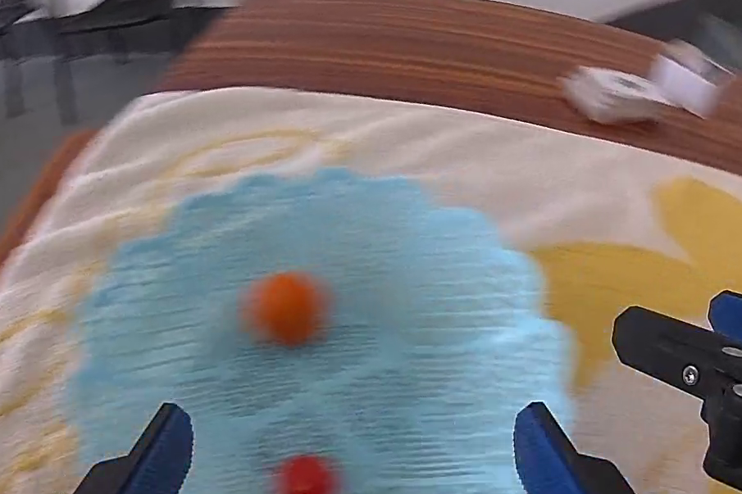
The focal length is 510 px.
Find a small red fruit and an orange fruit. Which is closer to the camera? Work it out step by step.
Small red fruit: pixel (307, 482), depth ≈ 19.2 cm
Orange fruit: pixel (285, 304), depth ≈ 23.8 cm
Comparison: 19.2 < 23.8
Closer: small red fruit
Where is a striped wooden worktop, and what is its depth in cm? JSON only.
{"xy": [437, 46], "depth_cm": 52.2}
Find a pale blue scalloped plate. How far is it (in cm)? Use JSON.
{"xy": [421, 267], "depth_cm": 26.4}
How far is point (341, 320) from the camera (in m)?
0.269
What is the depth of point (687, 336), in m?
0.112
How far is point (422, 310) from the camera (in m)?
0.260
